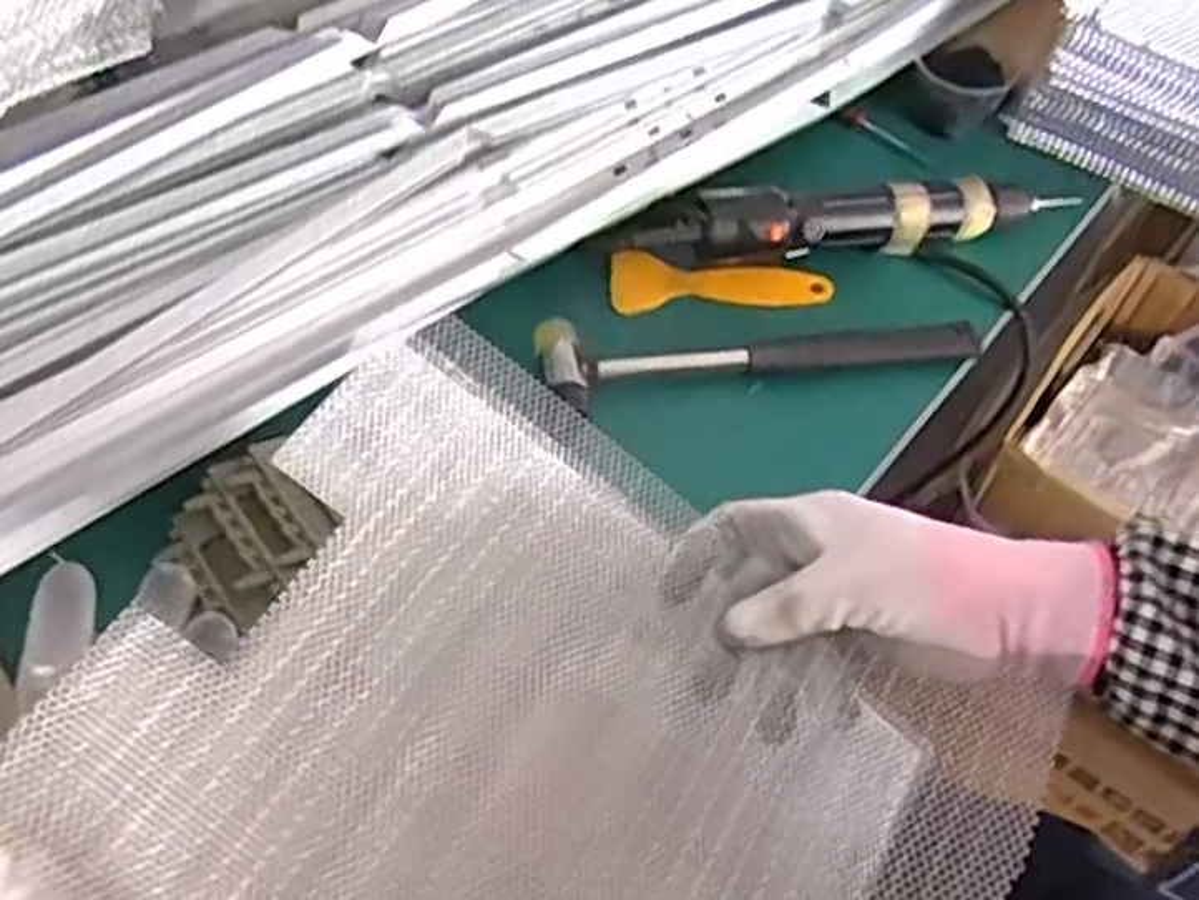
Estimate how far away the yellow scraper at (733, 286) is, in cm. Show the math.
Edge pixels: (608, 282), (832, 282)
Real span parallel to the image plane ≈ 13.1 cm
Span in the image = 832 - 608 = 224 px
Focal length ≈ 1060 px
Distance = focal length × real span / span in the image = 1060 × 13.1 / 224 = 62.0 cm
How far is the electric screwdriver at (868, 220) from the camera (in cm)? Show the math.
Edge pixels: (615, 232), (1080, 205)
Real span parallel to the image plane ≈ 27.3 cm
Span in the image = √((1080 - 615)² + (232 - 205)²) = 466 px
Distance = focal length × real span / span in the image = 1060 × 27.3 / 466 = 62.1 cm
